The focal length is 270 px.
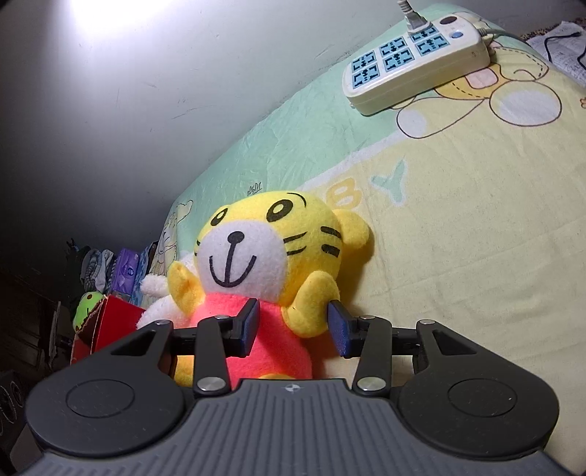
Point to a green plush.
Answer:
(85, 307)

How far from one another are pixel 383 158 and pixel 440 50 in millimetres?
128

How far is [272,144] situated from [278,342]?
322mm

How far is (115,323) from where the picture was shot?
20.0 centimetres

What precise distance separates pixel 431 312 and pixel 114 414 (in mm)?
160

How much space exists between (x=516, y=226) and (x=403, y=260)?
0.081 meters

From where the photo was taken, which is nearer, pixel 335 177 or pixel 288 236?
pixel 288 236

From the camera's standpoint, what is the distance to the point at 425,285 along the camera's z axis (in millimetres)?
155

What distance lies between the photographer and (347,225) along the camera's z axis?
0.200m

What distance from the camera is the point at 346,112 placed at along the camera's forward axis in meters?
0.302

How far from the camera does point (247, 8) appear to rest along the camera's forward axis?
0.316 metres

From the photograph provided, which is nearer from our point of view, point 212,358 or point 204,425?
point 204,425

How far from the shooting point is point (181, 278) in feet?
0.649

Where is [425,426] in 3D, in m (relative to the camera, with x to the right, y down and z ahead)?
(0.026, 0.037, 0.040)

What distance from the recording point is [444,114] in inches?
7.76

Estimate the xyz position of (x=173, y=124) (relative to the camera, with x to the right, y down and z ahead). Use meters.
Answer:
(-0.255, -0.238, 0.500)

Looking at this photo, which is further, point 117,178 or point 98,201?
point 98,201

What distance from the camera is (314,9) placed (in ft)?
1.039
